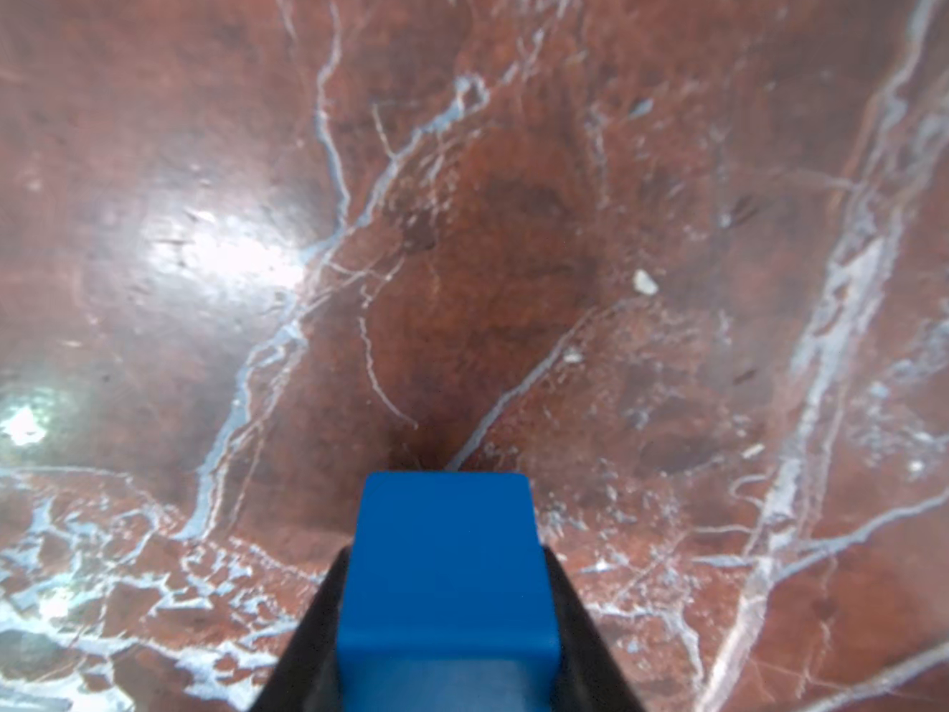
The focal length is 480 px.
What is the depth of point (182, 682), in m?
0.126
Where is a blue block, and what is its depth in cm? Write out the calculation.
Position in the image: (445, 618)
Endpoints: (343, 595), (551, 595)
Span in the image = 551 − 343 = 208 px
Physical span ≈ 3.1 cm
Distance from the camera = focal length × physical span / span in the image = 480 × 3.1 / 208 = 7.2 cm
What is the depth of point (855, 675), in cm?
13.0
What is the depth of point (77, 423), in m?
0.093
